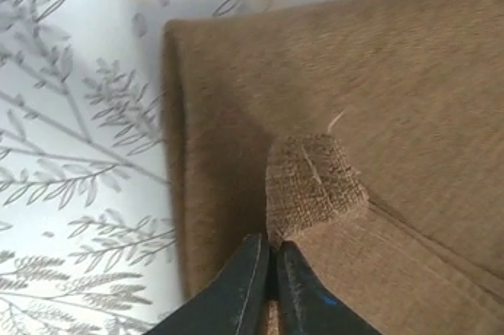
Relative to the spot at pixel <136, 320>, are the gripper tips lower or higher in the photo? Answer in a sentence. In the photo, the gripper tips appear higher than the spot at pixel <136, 320>.
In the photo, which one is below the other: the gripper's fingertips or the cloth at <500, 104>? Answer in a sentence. In the photo, the gripper's fingertips are below the cloth at <500, 104>.
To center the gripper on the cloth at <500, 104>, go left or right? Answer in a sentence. The cloth at <500, 104> lies to the gripper's right.
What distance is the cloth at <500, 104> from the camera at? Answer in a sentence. Along the camera's viewing axis, the cloth at <500, 104> is 236 mm out.
